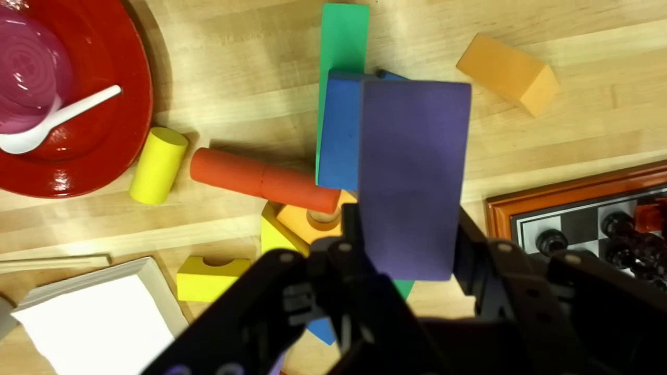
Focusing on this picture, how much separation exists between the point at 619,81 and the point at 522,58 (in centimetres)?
12.6

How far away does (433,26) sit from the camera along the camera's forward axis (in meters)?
0.369

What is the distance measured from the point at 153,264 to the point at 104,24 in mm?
268

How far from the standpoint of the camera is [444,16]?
14.43 inches

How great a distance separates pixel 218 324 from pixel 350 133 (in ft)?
0.590

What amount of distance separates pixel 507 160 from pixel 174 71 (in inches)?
14.23

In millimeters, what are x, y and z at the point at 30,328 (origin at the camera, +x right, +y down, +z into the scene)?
(-365, 171, 460)

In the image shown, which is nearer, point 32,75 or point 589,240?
point 32,75

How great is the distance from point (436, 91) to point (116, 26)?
349mm

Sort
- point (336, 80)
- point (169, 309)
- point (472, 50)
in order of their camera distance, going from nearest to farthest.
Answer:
point (336, 80), point (472, 50), point (169, 309)

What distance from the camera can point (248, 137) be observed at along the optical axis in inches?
16.14

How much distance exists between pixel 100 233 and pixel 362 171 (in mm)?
431

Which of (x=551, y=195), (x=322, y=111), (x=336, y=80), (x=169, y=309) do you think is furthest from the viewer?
(x=169, y=309)

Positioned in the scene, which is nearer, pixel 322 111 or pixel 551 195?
pixel 322 111

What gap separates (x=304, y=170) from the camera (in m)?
0.422

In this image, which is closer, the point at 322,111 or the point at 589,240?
the point at 322,111

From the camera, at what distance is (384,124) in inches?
5.28

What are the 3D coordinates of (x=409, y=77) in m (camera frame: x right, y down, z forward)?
(0.077, -0.111, 0.386)

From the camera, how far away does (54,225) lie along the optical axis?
451mm

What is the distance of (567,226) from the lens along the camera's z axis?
0.420 metres

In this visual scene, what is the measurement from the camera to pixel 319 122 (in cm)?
32.9

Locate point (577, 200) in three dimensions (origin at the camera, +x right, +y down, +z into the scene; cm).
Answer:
(26.2, 1.4, 41.2)

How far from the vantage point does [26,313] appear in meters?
0.451
